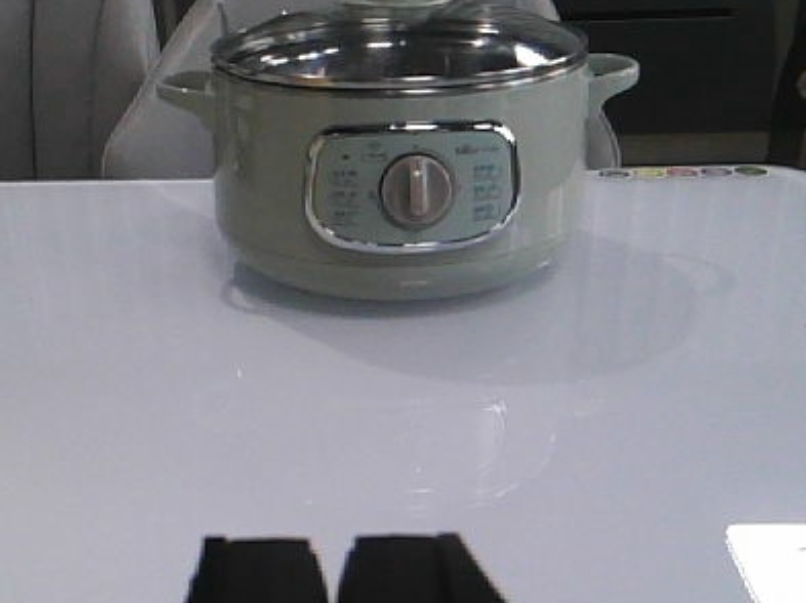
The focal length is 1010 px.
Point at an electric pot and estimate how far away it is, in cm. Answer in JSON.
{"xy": [398, 128], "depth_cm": 54.8}
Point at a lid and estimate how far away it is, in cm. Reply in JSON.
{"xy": [476, 50], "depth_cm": 59.3}
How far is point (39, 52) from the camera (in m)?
1.509
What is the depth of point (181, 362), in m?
0.570
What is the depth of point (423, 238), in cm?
56.7
